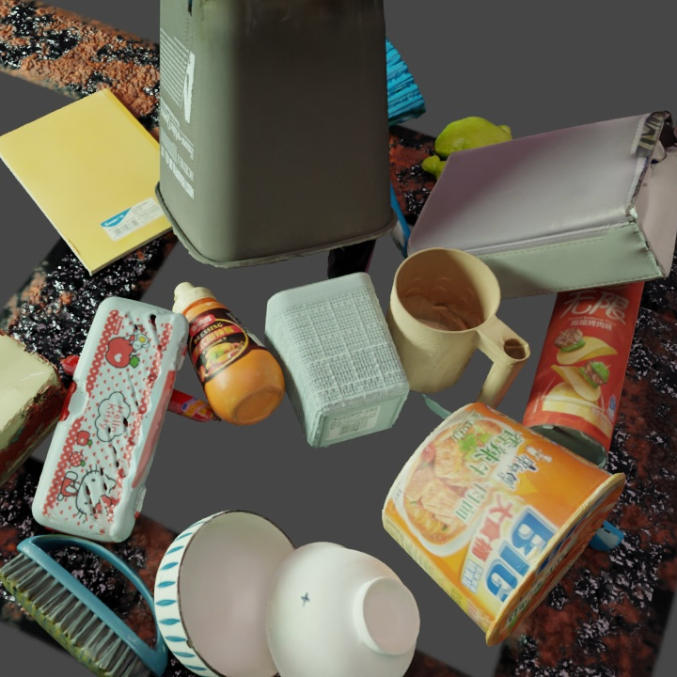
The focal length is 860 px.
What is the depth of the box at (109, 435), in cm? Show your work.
Opposite edges: (148, 303), (77, 536)
Real size parallel to the image plane ≈ 19.8 cm
Size in the image = √((148 - 77)² + (536 - 303)²) = 244 px
Depth = focal length × real size / size in the image = 860 × 19.8 / 244 = 69.8 cm
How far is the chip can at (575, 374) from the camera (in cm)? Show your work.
Opposite edges: (640, 283), (599, 467)
Real size parallel to the image plane ≈ 16.0 cm
Size in the image = √((640 - 599)² + (467 - 283)²) = 189 px
Depth = focal length × real size / size in the image = 860 × 16.0 / 189 = 72.8 cm
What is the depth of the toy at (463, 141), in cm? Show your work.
Opposite edges: (423, 169), (506, 125)
Real size parallel to the image plane ≈ 9.5 cm
Size in the image = √((506 - 423)² + (169 - 125)²) = 94 px
Depth = focal length × real size / size in the image = 860 × 9.5 / 94 = 86.9 cm
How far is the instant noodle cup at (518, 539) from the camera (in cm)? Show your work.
Opposite edges: (624, 474), (488, 645)
Real size parallel to the image plane ≈ 15.7 cm
Size in the image = √((624 - 488)² + (645 - 474)²) = 218 px
Depth = focal length × real size / size in the image = 860 × 15.7 / 218 = 61.9 cm
